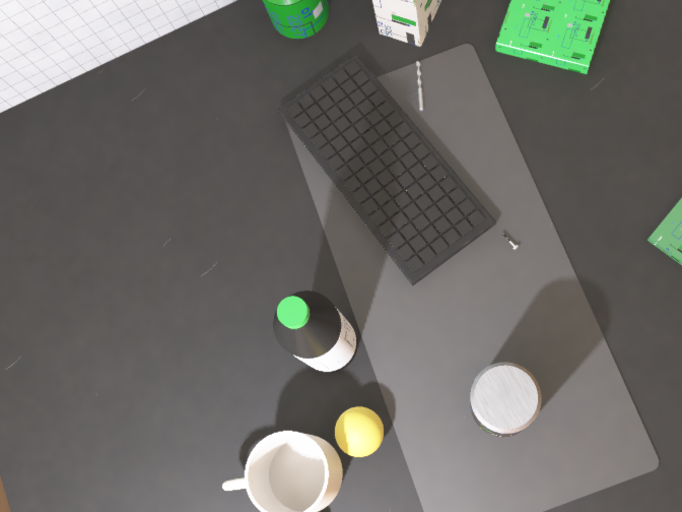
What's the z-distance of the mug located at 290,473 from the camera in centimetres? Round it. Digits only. 93
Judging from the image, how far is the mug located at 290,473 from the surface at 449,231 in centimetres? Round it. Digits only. 35
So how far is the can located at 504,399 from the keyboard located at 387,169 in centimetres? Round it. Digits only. 34
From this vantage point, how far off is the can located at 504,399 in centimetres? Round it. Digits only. 81
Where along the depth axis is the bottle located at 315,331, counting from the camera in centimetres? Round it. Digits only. 80
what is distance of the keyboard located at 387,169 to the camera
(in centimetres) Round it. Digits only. 100
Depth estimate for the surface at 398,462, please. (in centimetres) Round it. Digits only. 92
